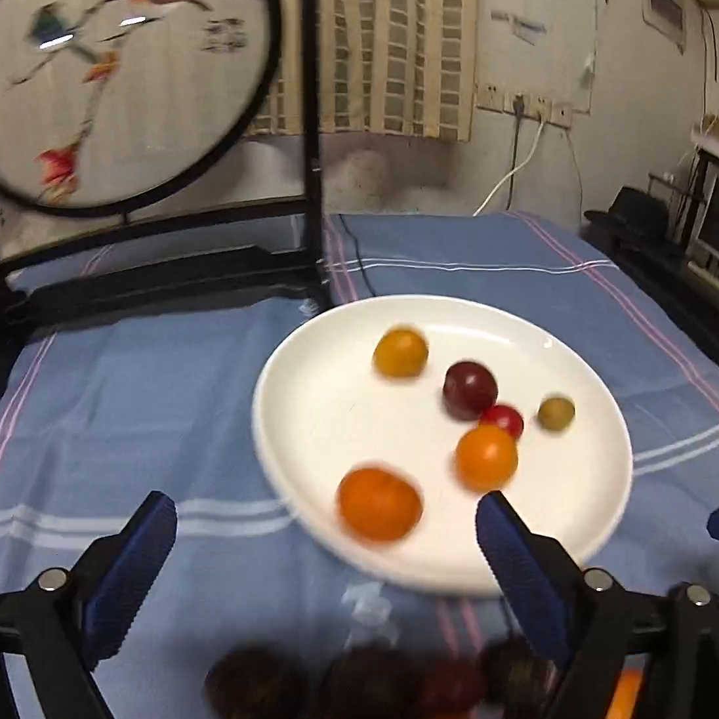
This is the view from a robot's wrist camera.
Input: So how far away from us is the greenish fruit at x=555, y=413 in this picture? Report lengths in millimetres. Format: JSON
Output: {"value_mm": 250}
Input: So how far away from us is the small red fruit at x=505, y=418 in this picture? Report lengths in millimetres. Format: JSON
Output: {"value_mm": 237}
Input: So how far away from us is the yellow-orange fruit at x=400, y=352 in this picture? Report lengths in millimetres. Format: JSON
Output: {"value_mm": 289}
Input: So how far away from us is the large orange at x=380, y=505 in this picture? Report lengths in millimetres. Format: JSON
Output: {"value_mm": 183}
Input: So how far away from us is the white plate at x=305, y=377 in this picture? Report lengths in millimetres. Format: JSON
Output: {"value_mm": 288}
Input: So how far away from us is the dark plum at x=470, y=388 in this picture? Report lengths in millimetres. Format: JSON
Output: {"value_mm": 252}
